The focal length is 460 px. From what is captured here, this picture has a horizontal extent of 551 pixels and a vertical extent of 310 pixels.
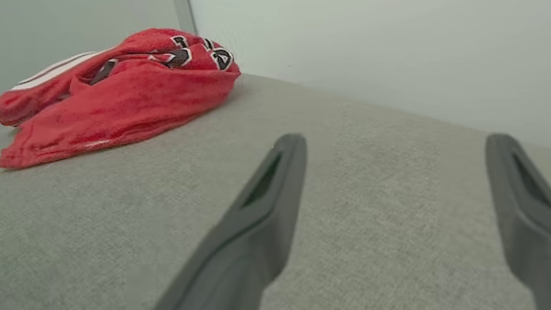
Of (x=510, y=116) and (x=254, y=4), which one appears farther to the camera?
(x=254, y=4)

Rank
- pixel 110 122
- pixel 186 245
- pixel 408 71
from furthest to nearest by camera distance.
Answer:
pixel 408 71 → pixel 110 122 → pixel 186 245

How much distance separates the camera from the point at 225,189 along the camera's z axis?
0.346m

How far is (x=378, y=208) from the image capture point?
0.967ft

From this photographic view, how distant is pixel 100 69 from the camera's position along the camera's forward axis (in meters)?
0.490

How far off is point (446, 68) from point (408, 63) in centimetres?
6.1

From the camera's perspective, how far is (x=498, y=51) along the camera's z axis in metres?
0.506

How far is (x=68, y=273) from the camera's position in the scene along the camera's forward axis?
299 millimetres

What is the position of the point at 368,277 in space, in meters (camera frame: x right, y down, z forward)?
(0.050, 0.067, 0.244)

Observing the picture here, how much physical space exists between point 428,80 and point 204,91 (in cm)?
31.3

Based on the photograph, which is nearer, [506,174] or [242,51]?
[506,174]

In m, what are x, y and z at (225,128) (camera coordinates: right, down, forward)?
(-0.045, -0.026, 0.443)

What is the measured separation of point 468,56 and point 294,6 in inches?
12.70

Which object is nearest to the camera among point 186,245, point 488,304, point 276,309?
point 488,304

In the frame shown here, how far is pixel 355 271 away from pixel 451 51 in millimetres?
411

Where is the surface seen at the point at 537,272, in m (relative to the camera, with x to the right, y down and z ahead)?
(0.044, 0.021, 0.070)

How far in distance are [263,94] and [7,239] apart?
26.9 centimetres

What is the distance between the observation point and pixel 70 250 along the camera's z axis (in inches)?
12.48

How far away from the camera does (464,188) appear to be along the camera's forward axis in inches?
11.82

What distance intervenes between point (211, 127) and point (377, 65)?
31.9cm

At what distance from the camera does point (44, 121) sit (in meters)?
0.447

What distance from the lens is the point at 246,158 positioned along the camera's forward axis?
15.03 inches

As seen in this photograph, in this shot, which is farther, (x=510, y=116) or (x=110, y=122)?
(x=510, y=116)
